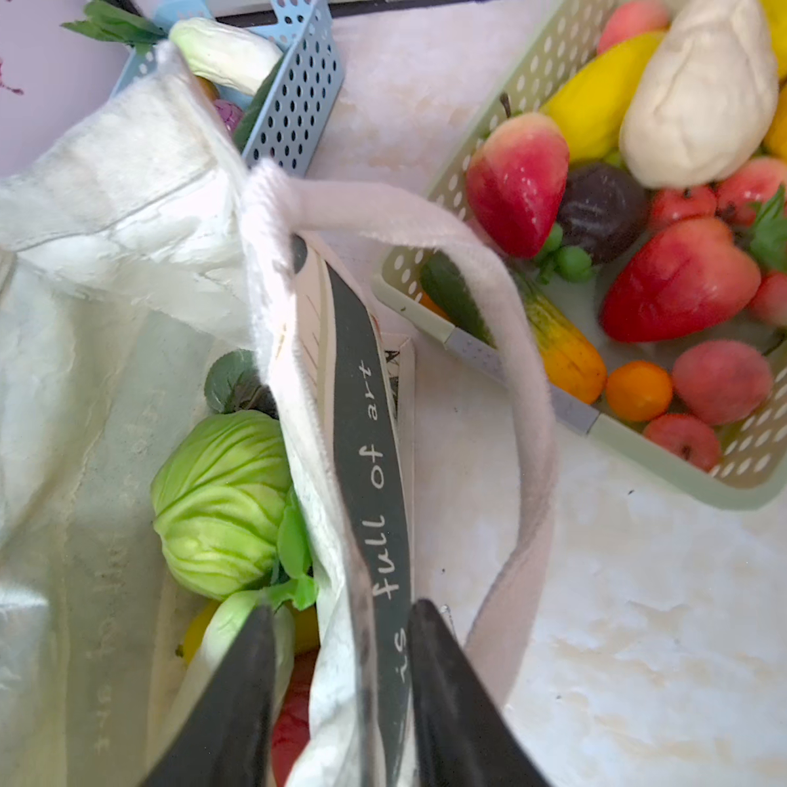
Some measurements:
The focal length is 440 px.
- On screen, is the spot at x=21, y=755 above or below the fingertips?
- below
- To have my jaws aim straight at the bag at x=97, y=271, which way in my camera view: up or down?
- up
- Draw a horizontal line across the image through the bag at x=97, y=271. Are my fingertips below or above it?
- below
